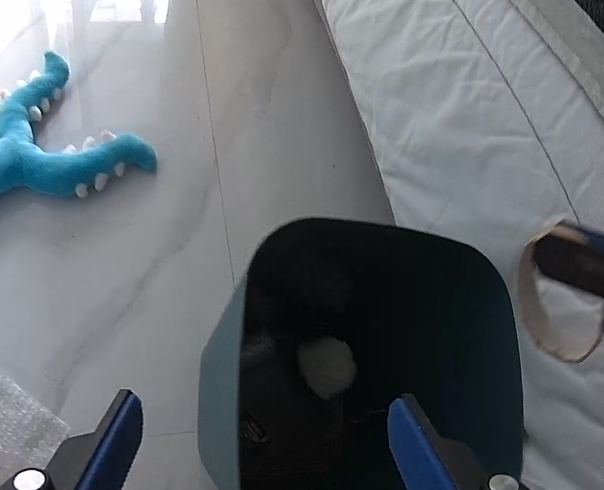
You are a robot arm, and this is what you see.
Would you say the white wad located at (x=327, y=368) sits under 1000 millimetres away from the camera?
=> Yes
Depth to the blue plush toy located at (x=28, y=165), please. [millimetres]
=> 451 millimetres
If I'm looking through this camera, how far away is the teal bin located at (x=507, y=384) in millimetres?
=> 296 millimetres
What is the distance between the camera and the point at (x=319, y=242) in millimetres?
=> 285 millimetres
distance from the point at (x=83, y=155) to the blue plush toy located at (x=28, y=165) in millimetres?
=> 75 millimetres
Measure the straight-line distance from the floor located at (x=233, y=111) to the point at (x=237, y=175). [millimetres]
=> 126 millimetres
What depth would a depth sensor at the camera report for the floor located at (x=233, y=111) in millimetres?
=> 648 millimetres
